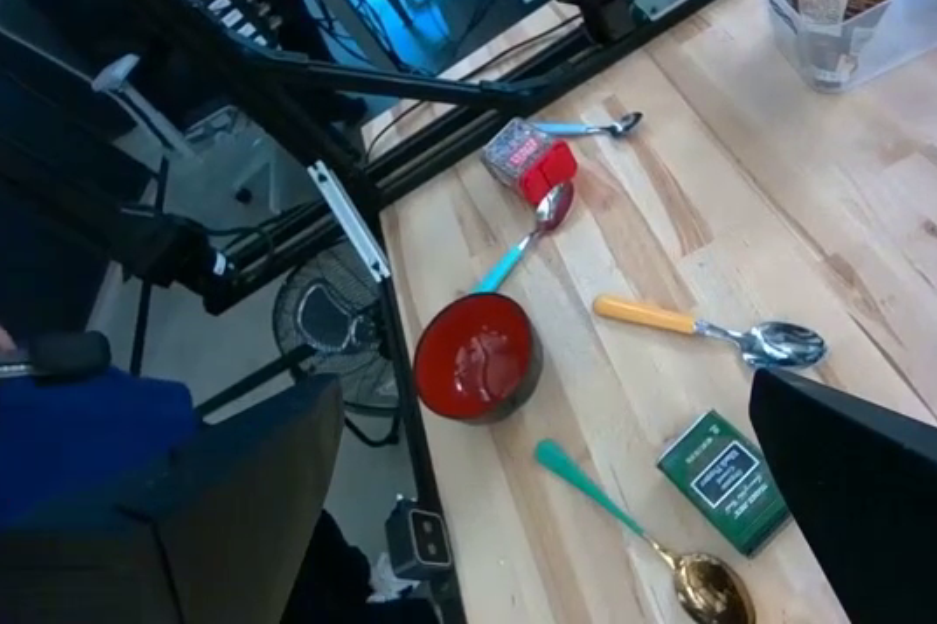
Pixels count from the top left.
As seen from the camera, a string stretched from the gold spoon located at x=714, y=598 to the gripper would run in which direction, right or left? Return JSON. Answer: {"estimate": "left"}
In an upside-down mirrored copy of this picture, flipped only top to bottom, which half holds the gold spoon located at x=714, y=598: left or right? Return JSON. Answer: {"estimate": "right"}
